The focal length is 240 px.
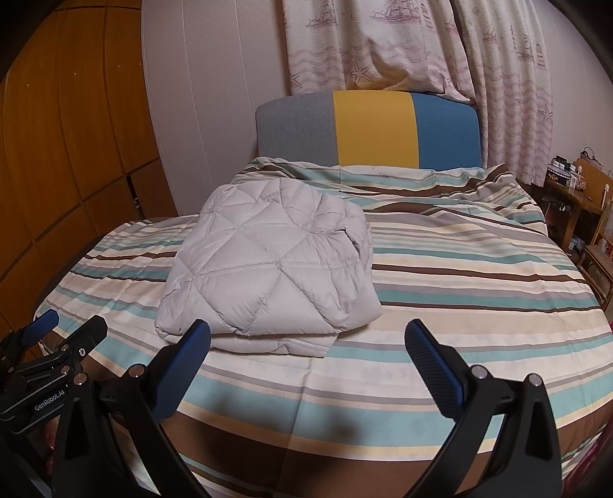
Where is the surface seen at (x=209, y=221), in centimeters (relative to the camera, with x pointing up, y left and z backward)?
(5.1, 15.2, -34.5)

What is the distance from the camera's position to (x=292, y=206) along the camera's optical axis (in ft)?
1.120

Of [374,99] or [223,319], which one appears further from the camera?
[374,99]

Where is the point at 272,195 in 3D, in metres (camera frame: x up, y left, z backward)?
(0.093, 0.053, -0.367)

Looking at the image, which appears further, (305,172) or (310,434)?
(305,172)

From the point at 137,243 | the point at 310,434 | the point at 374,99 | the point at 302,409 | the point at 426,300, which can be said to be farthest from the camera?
the point at 374,99

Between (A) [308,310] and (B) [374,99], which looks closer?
(A) [308,310]

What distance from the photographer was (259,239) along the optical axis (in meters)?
0.280

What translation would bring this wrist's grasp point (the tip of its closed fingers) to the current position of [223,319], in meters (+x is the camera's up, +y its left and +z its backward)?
(-0.030, 0.085, -0.094)

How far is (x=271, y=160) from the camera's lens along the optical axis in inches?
39.17

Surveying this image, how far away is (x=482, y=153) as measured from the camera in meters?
0.894

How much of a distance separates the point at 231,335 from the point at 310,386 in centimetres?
10.6

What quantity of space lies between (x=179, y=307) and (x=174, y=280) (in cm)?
5.8

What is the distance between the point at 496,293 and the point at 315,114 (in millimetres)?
981

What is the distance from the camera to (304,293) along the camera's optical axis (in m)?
0.235

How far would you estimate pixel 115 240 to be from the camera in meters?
0.590

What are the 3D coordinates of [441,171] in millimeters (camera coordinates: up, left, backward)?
(391, -640, -927)

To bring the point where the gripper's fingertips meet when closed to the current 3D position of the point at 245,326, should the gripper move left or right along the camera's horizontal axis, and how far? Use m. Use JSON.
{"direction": "left", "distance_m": 0.062}

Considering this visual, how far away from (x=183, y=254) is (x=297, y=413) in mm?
257

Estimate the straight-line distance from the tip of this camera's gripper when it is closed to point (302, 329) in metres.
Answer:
0.111

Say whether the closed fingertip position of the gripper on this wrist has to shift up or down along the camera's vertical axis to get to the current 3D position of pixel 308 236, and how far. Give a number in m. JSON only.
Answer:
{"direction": "up", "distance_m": 0.058}

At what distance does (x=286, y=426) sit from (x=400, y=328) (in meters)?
0.189

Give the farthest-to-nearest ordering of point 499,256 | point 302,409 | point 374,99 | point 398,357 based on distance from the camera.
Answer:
point 374,99, point 499,256, point 398,357, point 302,409

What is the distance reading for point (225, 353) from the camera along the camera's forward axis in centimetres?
27.3

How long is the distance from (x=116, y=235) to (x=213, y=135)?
1001 mm

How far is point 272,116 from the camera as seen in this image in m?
0.962

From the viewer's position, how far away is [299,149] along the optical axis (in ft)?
3.262
